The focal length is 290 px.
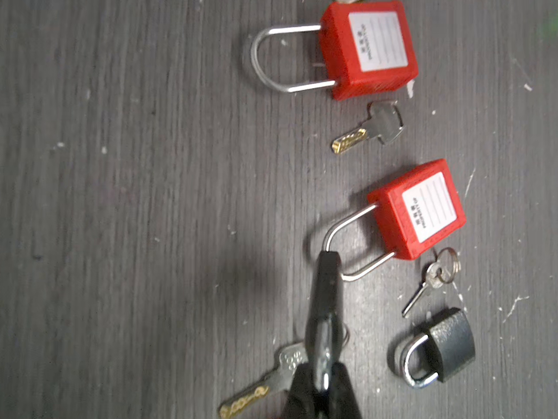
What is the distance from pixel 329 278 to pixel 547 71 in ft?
0.860

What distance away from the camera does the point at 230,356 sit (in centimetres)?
13.8

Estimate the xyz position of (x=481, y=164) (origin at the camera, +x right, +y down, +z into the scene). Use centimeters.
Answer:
(14.1, -2.9, 18.5)

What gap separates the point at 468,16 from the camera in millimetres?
189

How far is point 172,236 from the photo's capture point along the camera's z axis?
136 mm

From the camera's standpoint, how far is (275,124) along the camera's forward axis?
5.90 inches

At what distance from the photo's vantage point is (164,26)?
141 mm

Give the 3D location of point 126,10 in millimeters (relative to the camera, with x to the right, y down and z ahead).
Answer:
(-64, -80, 137)

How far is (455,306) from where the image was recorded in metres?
0.172

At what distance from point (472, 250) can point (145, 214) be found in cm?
19.4

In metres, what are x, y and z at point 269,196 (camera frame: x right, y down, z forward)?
(-0.003, -0.006, 0.147)

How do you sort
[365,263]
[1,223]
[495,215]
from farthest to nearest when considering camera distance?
[495,215] → [365,263] → [1,223]

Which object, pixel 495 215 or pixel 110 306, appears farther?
pixel 495 215

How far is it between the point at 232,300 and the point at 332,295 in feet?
0.204

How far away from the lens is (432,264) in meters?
0.166

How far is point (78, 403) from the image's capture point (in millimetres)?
124

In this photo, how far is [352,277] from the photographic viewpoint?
0.493 feet

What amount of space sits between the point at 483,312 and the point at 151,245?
20.4 centimetres

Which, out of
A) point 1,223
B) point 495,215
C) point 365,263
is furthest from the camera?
point 495,215

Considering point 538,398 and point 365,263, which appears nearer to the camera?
point 365,263

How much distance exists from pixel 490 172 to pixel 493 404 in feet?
0.491

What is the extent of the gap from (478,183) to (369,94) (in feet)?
0.322
